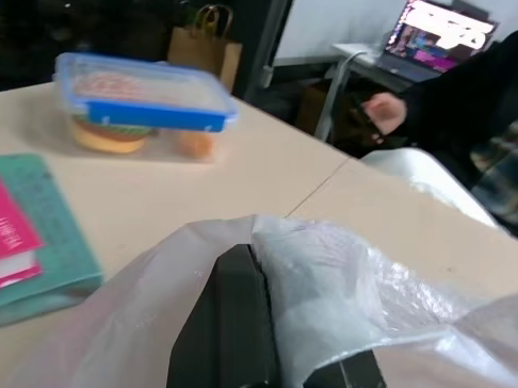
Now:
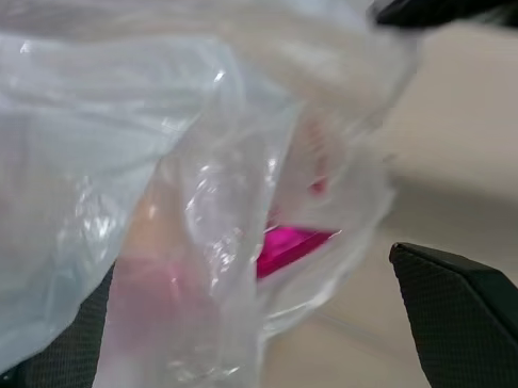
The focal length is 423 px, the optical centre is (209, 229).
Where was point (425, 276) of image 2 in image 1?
on the gripper
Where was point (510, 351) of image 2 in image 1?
on the gripper
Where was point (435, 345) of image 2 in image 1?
on the gripper
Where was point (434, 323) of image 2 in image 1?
on the gripper
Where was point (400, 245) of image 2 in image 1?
on the gripper
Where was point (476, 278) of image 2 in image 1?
on the gripper
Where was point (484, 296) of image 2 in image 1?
on the gripper
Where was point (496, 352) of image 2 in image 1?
on the gripper
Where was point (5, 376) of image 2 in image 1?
on the gripper
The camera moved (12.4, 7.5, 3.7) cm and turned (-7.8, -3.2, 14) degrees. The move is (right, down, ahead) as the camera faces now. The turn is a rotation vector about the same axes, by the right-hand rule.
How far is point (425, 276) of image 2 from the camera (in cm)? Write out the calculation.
In image 1: it moves with the camera, so can't triangulate
Depth ~ 8.6 cm
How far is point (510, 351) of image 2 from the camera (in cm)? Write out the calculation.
In image 1: it moves with the camera, so can't triangulate
Depth ~ 6.1 cm
